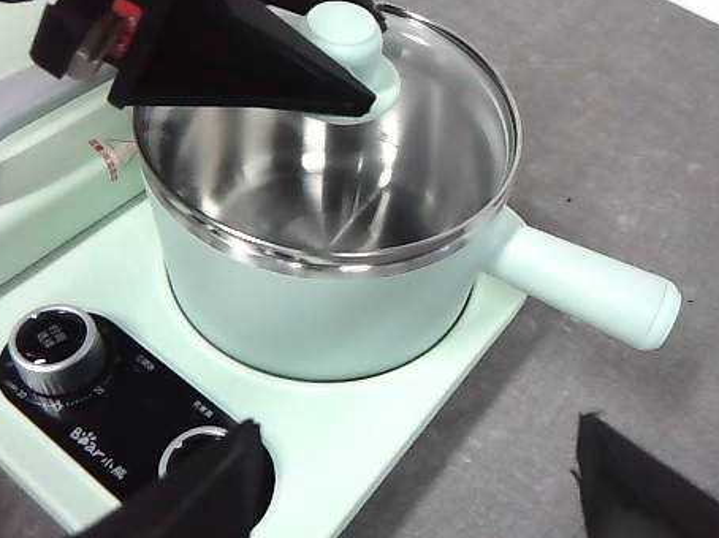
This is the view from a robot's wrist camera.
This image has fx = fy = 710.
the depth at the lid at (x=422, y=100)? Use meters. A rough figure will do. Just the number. 0.32
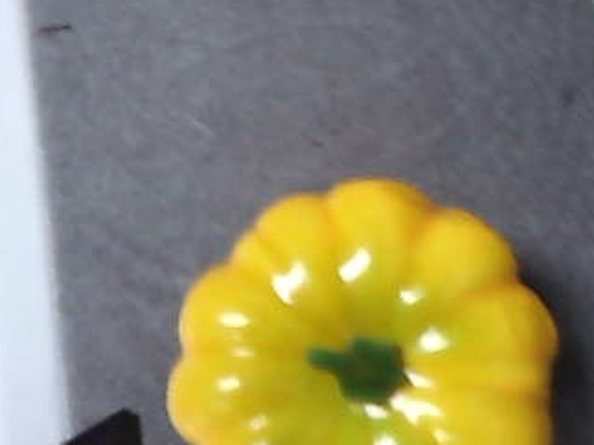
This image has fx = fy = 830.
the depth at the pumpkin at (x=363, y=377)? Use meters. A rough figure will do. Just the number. 0.15
